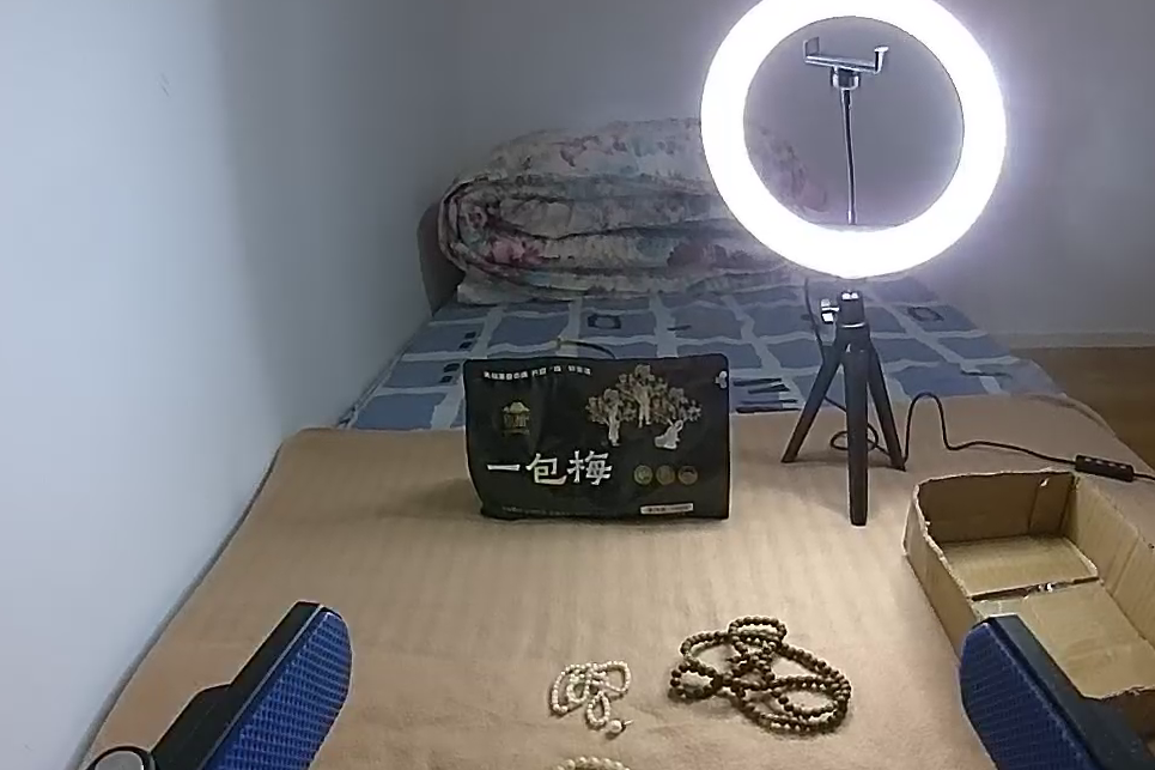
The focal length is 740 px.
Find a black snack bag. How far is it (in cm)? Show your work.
Position in the image: (561, 435)
Edge pixels: (467, 441), (729, 435)
Span in pixels = sqrt((729 - 467)^2 + (441 - 435)^2) = 262 px
True span ≈ 23.3 cm
Depth = focal length * true span / span in pixels = 740 * 23.3 / 262 = 65.8 cm
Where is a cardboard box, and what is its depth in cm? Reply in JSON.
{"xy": [1047, 549], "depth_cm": 55.9}
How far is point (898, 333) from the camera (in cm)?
118.1
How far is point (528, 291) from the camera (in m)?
1.385
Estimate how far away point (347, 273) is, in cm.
98.7
